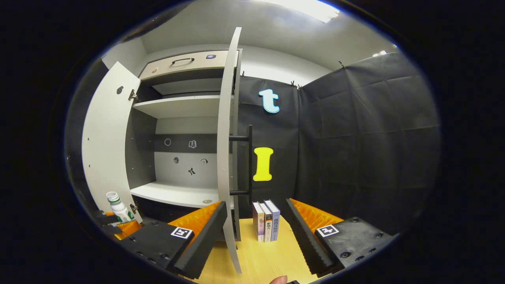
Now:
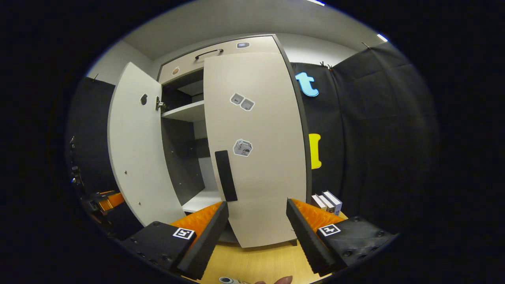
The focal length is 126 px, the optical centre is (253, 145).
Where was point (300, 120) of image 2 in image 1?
[232, 124]
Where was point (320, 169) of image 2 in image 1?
[270, 182]
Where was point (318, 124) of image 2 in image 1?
[273, 140]
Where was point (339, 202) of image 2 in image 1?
[277, 210]
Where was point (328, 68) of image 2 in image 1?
[297, 87]
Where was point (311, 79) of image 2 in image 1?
[276, 97]
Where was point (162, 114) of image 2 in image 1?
[133, 105]
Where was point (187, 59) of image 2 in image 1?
[165, 62]
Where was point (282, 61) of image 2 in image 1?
[234, 74]
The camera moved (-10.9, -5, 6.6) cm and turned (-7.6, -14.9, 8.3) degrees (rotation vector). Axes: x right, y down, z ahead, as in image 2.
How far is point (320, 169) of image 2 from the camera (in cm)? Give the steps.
In image 1: (270, 182)
Lens distortion: too large to triangulate
Estimated depth ≈ 94.9 cm
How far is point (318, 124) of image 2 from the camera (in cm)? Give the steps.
In image 1: (273, 140)
Lens distortion: too large to triangulate
Estimated depth ≈ 92.2 cm
